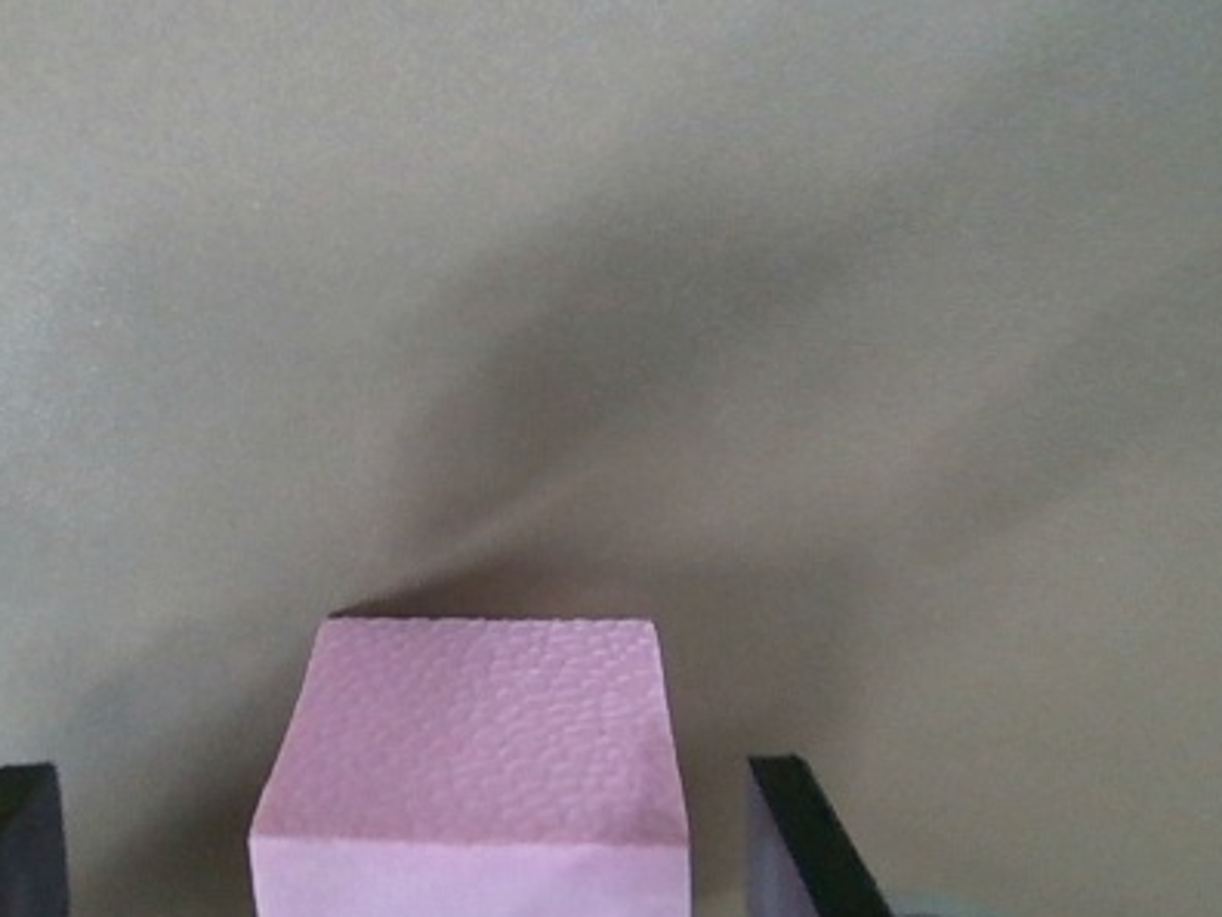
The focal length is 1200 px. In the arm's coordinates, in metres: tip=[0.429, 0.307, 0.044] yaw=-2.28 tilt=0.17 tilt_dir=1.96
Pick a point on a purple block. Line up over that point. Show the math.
Purple block: at (467, 832)
Going straight down, the gripper lands at: (407, 779)
Offset right in the image ~ 0.009 m
Offset up in the image ~ 0.001 m
Image right, in the arm's axes = (cos(yaw), sin(yaw)) = (cos(-2.28), sin(-2.28)) = (-0.651, -0.759)
Image up, in the arm's axes = (-sin(yaw), cos(yaw)) = (0.759, -0.651)
Move = offset right * image right + offset up * image up = 0.009 * (-0.651, -0.759) + 0.001 * (0.759, -0.651) = (-0.005, -0.007) m
New position = tip + move = (0.429, 0.307) + (-0.005, -0.007) = (0.424, 0.300) m
Length of the move = sqrt((-0.005)**2 + (-0.007)**2) = 0.009 m
Lined up to begin with (within 0.02 m)? 0.009 < 0.02, so yes
